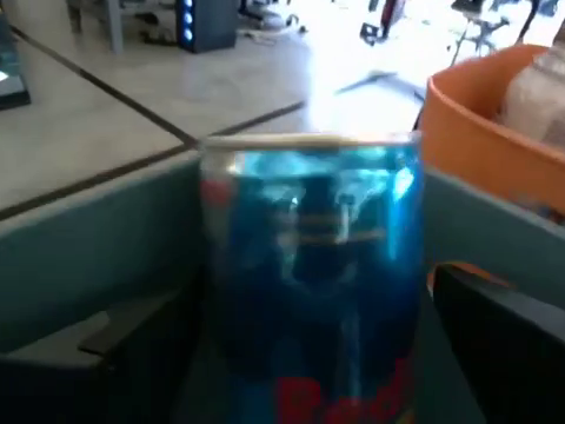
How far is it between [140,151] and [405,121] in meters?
1.76

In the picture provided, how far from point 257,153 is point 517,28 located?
460.6cm

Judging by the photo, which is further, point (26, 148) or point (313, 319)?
point (26, 148)

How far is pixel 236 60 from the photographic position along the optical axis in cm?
312.4

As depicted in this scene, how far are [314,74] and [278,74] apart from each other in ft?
1.06

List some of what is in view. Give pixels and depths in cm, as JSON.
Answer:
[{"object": "upright blue can", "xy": [312, 265], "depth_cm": 8.7}]

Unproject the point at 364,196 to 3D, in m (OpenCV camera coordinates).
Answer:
(0.019, -0.004, 0.087)

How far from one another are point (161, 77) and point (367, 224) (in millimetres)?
2858

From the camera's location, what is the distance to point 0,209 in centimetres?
145.4

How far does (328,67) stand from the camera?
3324 millimetres

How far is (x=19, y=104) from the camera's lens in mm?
2133

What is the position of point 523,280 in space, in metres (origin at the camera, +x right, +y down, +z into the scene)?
(0.071, 0.020, 0.110)

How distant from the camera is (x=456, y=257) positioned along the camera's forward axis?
0.12 metres

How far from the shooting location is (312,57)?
11.488 feet

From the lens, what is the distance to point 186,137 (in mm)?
2057

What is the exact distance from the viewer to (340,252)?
0.287ft

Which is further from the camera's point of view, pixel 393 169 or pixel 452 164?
pixel 452 164
